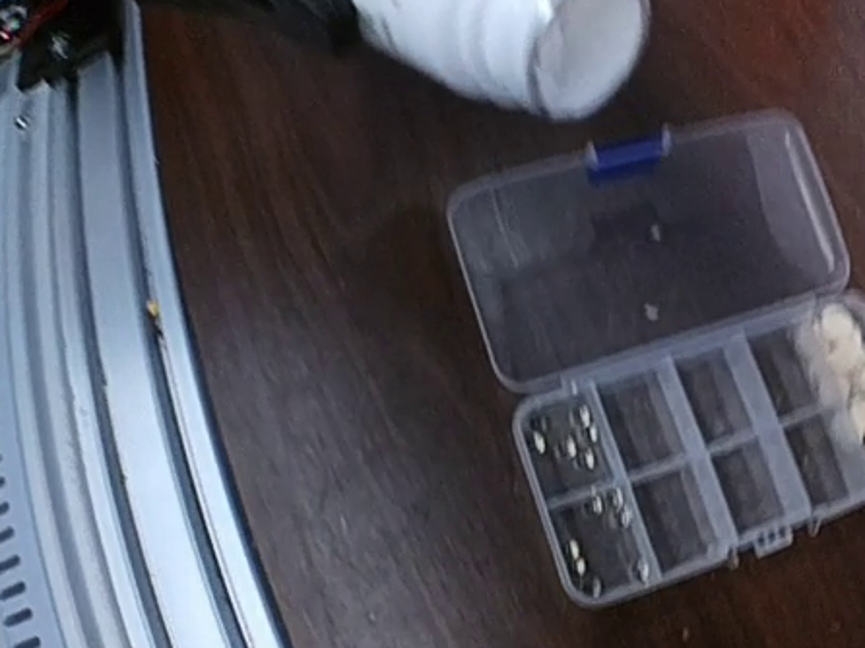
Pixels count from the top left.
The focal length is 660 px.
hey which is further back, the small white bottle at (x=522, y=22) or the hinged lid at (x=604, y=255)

The more distant is the hinged lid.

